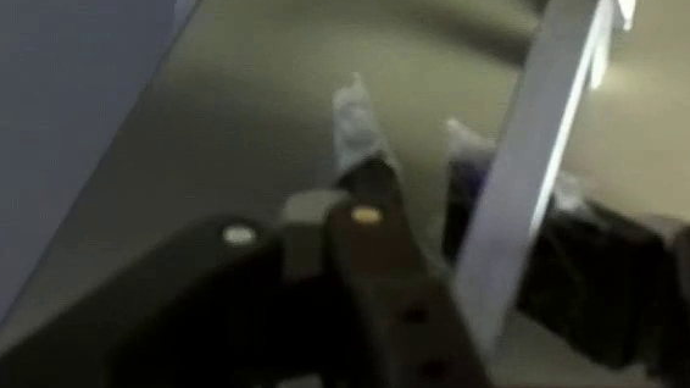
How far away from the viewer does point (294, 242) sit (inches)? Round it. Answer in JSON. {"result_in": 5}
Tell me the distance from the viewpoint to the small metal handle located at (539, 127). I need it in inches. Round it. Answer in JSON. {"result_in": 6}
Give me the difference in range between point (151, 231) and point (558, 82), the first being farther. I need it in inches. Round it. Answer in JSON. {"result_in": 2}
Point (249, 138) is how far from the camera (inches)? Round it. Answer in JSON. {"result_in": 8}
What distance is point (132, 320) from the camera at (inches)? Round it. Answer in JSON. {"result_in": 4}
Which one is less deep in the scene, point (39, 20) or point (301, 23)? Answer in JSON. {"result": "point (301, 23)"}
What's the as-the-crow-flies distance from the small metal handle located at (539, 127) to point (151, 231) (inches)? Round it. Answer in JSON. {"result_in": 4}
